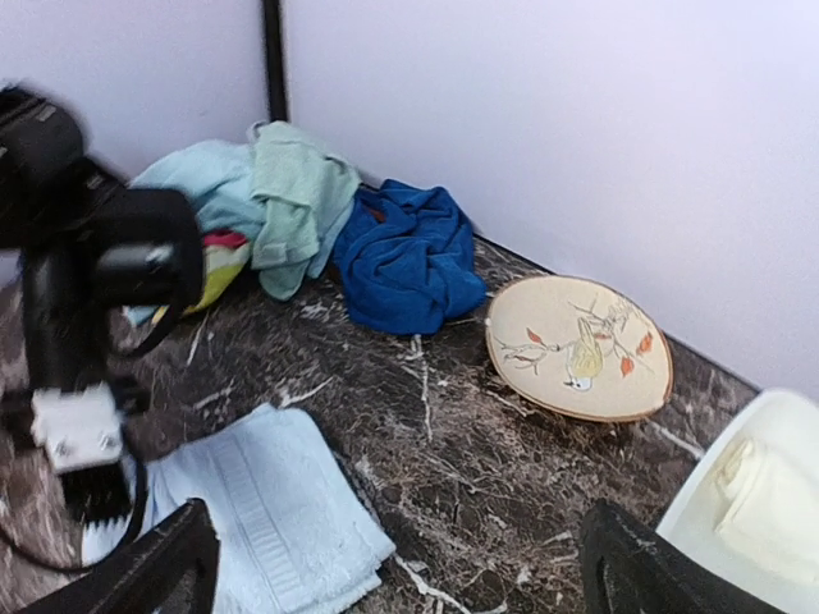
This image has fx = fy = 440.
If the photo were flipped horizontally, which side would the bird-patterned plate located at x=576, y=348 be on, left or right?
left
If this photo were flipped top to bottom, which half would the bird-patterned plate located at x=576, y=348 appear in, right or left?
right
